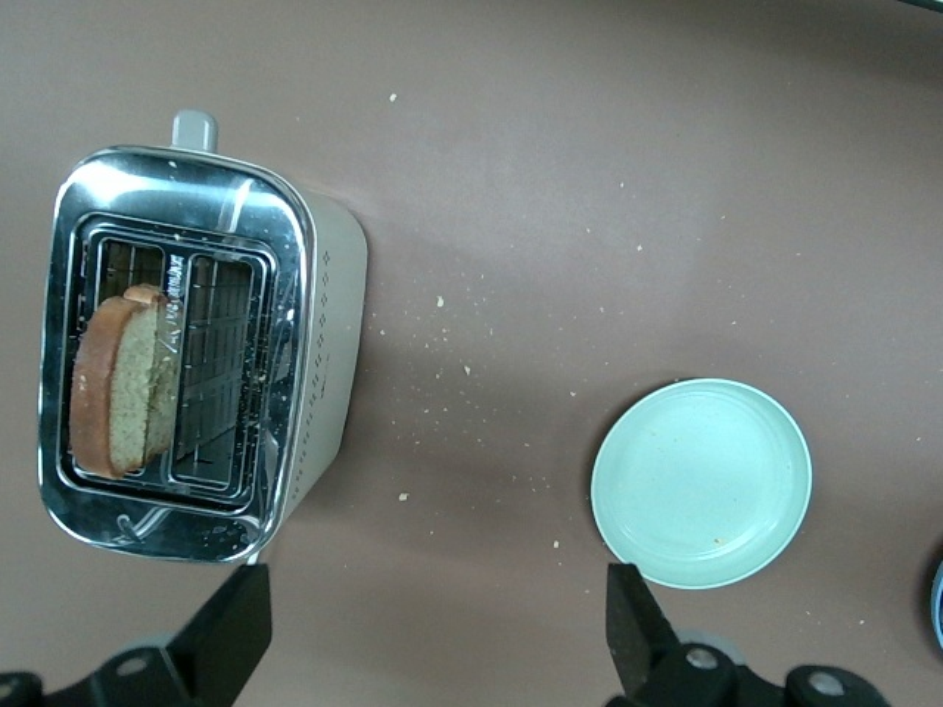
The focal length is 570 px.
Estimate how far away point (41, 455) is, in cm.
33.7
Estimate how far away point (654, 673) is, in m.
0.103
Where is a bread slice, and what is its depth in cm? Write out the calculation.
Pixel: (123, 411)
Opposite edges: (118, 478), (130, 287)
Size in pixels = sqrt((130 - 118)^2 + (478 - 287)^2) = 191 px
Actual size ≈ 10.6 cm
Depth = focal length * actual size / size in pixels = 570 * 10.6 / 191 = 31.6 cm
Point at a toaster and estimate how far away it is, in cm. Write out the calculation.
Pixel: (257, 258)
Opposite edges: (178, 558), (219, 155)
Size in pixels = sqrt((219 - 178)^2 + (558 - 155)^2) = 405 px
Actual size ≈ 24.4 cm
Depth = focal length * actual size / size in pixels = 570 * 24.4 / 405 = 34.3 cm
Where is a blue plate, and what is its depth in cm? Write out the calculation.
Pixel: (702, 472)
Opposite edges: (628, 411), (774, 557)
Size in pixels = sqrt((774 - 628)^2 + (557 - 411)^2) = 206 px
Actual size ≈ 19.8 cm
Depth = focal length * actual size / size in pixels = 570 * 19.8 / 206 = 54.8 cm
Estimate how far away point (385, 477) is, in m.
0.533
